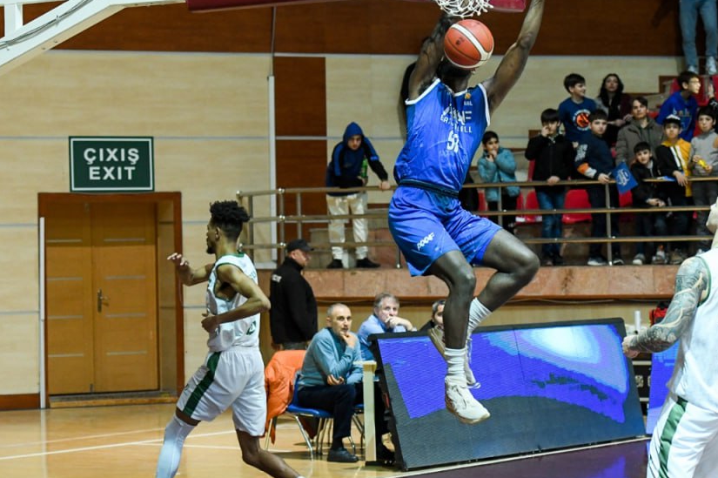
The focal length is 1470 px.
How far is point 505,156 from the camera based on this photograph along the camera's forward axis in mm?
18552

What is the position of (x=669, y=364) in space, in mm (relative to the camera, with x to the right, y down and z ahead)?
(3157, 1273, 14858)

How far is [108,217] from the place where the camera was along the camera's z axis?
66.6 feet

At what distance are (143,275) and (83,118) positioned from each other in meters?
2.40

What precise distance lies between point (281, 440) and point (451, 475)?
349cm

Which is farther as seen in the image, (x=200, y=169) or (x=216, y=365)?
(x=200, y=169)

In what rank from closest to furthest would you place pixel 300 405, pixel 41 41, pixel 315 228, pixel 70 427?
pixel 41 41 → pixel 300 405 → pixel 70 427 → pixel 315 228

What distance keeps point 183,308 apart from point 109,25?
3.93 m

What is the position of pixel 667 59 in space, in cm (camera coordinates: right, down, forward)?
(465, -271, 2218)

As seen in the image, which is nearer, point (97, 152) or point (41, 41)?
point (41, 41)

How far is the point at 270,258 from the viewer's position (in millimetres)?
19998

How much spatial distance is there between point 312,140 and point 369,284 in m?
2.85

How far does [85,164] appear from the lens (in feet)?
64.3

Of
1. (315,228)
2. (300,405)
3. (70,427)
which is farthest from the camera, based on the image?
(315,228)

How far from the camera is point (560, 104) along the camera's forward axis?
1945cm

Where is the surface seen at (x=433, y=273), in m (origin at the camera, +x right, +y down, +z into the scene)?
(0.40, 0.19, 7.90)

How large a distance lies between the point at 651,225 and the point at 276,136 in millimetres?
5538

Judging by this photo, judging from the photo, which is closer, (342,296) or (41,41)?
(41,41)

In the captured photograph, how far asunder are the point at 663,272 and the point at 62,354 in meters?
8.16

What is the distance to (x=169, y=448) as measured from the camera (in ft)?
32.1

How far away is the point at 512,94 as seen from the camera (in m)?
21.4

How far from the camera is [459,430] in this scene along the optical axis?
44.0ft

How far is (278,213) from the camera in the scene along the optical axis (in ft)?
64.8
